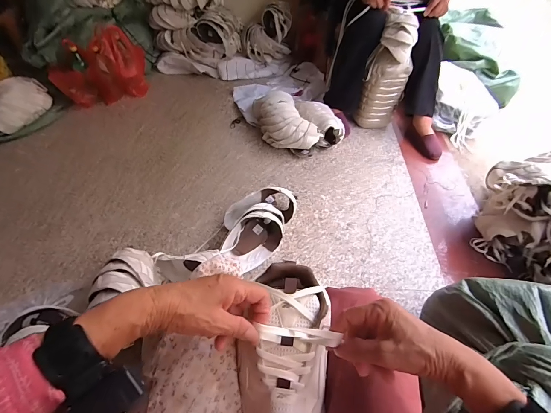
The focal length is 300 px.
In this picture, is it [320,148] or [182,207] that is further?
[320,148]

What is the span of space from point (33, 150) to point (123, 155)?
1.115 feet

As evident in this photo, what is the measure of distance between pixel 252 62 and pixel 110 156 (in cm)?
93.6

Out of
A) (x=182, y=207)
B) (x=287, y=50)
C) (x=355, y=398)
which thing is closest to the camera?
(x=355, y=398)

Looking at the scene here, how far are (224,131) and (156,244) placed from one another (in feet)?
2.042

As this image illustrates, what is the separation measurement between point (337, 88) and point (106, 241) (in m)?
1.107

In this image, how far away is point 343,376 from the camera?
14.36 inches

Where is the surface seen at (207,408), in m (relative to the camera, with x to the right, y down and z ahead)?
(-0.078, 0.229, 0.342)

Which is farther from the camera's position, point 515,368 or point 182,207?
point 182,207

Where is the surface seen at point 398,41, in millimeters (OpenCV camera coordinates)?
(441, -592, 1078)

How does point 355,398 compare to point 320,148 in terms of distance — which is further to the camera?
point 320,148

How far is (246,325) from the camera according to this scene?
330 mm

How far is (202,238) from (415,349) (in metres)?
0.798

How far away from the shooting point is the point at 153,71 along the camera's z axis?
5.436 feet

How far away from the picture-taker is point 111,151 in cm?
122.6

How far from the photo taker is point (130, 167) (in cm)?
118.1

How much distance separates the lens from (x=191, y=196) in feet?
3.656

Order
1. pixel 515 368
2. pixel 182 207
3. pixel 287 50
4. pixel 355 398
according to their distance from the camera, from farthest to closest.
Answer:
pixel 287 50, pixel 182 207, pixel 515 368, pixel 355 398

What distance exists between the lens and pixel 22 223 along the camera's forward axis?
1.002 metres

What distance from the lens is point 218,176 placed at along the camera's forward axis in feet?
3.872

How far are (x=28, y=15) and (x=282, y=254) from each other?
1607mm

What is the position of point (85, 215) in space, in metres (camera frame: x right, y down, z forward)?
(-0.659, 0.030, 1.041)

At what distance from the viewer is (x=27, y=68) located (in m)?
1.510
